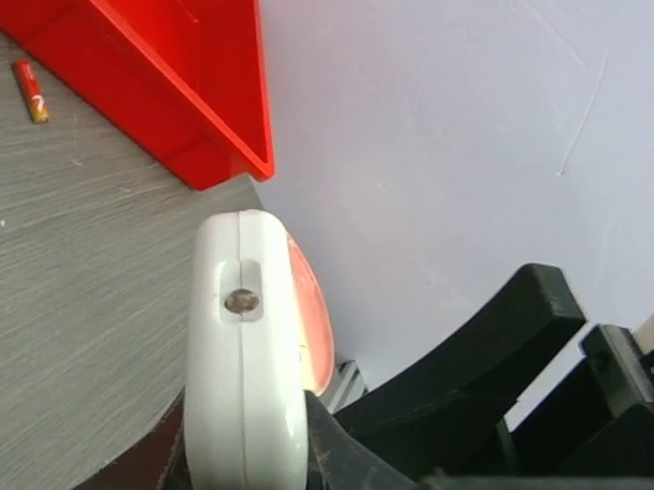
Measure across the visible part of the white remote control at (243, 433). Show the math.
Physical size ≈ 1.6 cm
Edge pixels: (184, 436), (306, 431)
Size in pixels = √((306 − 184)² + (436 − 431)²) = 122 px
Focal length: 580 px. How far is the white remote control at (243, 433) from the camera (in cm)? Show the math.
Distance = focal length × physical size / size in pixels = 580 × 1.6 / 122 = 7.6 cm
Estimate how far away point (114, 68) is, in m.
0.410
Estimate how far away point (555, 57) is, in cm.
56.9
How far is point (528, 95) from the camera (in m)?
0.589
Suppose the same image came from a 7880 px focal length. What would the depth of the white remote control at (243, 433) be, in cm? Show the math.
Distance = focal length × physical size / size in pixels = 7880 × 1.6 / 122 = 103.3 cm
